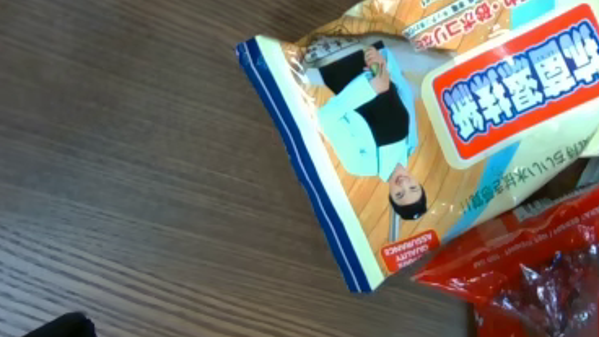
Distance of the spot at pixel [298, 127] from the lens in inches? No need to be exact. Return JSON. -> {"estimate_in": 9}
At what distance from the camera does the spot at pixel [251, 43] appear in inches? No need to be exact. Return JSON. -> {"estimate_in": 9}
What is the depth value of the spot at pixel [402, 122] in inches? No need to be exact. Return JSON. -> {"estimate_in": 9}
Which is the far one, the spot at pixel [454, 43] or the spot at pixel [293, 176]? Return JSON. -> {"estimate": "spot at pixel [293, 176]"}
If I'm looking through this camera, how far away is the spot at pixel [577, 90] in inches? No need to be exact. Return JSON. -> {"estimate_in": 9}
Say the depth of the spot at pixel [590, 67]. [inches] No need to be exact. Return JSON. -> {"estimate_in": 9}
